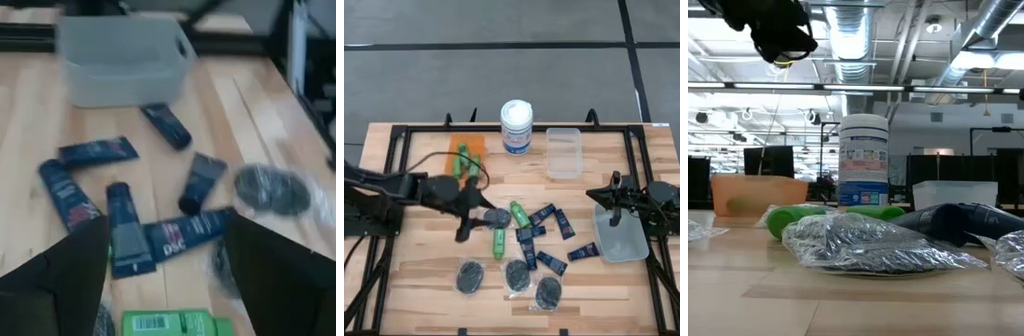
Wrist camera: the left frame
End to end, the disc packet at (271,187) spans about 0.12m.
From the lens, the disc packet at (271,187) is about 0.38m away.
